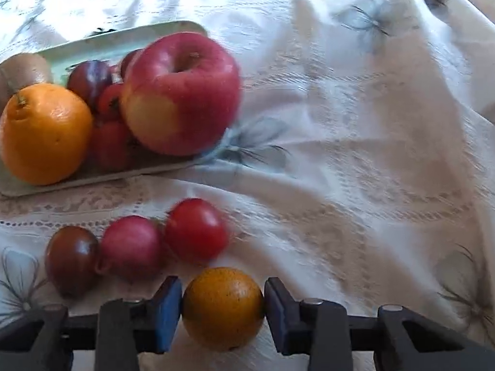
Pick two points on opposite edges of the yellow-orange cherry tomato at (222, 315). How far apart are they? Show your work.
Real size ≈ 3.2 cm
Opposite edges: (222, 266), (222, 351)
Size in pixels = 351 - 266 = 85 px
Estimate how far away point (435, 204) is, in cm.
19.8
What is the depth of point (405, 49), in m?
0.247
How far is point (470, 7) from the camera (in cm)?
28.8
